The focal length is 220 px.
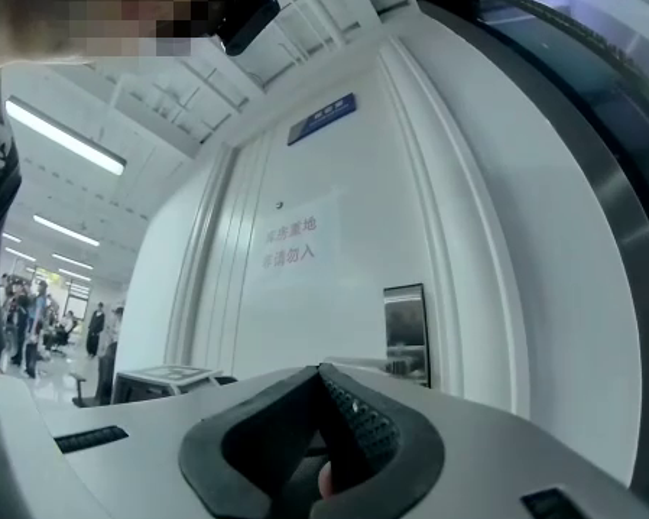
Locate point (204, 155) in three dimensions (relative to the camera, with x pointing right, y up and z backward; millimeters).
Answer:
(-854, 752, -1349)

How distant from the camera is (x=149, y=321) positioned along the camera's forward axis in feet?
2.91

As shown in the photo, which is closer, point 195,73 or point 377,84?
point 377,84

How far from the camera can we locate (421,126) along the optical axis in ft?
1.37

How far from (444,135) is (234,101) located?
1.55m

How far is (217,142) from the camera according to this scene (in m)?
1.30

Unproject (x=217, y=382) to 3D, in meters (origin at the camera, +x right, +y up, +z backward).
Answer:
(-0.076, -0.089, -0.135)

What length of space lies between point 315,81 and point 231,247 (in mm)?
829

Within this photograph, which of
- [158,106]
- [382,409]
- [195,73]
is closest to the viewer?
[382,409]

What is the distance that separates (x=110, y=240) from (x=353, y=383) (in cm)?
430.0

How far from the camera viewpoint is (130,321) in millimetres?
1105

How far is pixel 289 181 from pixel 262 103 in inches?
33.76

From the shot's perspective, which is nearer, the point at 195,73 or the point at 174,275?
the point at 174,275

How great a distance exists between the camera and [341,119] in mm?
649

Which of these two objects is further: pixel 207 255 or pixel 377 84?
pixel 207 255

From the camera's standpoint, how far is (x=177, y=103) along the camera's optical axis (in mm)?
1213

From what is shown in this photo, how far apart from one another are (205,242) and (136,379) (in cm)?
77.3

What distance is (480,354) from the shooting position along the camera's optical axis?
0.763ft

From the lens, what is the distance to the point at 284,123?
2.813 feet

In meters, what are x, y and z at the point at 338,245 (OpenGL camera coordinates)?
(0.032, 0.032, -0.476)

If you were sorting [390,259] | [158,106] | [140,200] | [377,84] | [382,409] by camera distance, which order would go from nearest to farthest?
[382,409] < [390,259] < [377,84] < [158,106] < [140,200]

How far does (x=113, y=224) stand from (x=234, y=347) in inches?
132.88

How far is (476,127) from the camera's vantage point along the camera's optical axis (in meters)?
0.35
